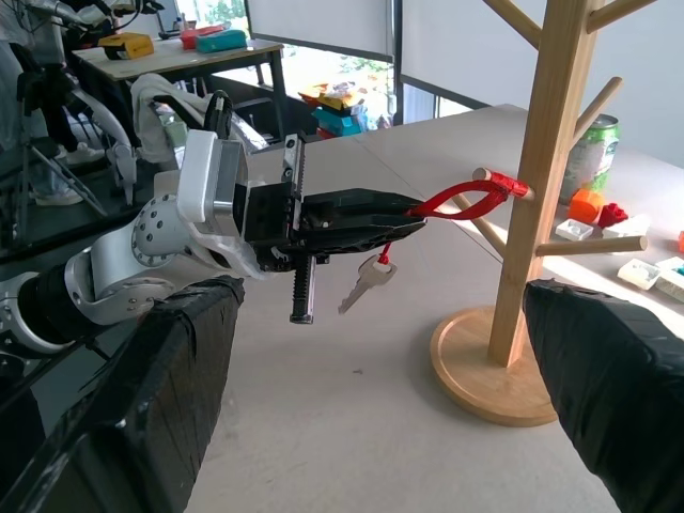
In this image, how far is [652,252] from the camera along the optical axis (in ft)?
1.61

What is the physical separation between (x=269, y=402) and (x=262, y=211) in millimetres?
184

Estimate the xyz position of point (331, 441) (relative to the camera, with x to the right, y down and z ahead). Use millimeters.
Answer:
(-3, 146, 332)

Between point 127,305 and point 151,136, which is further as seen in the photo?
point 151,136

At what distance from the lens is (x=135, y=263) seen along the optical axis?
0.32 meters

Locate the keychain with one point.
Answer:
[454,202]

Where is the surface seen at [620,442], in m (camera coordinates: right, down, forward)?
(0.047, 0.031, 0.068)

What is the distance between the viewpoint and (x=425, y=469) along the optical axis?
0.31 meters

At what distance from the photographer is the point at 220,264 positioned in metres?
0.29

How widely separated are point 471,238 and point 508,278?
0.775 ft

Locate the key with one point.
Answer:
[369,284]

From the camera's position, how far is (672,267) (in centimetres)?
45.8

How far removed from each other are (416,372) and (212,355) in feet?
1.06

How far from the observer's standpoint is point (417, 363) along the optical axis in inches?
15.21

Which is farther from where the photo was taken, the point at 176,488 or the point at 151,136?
the point at 151,136

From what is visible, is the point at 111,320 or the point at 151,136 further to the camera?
the point at 151,136

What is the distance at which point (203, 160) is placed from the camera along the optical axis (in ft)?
0.77

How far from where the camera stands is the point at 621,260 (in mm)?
484

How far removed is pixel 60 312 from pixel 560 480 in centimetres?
39.3
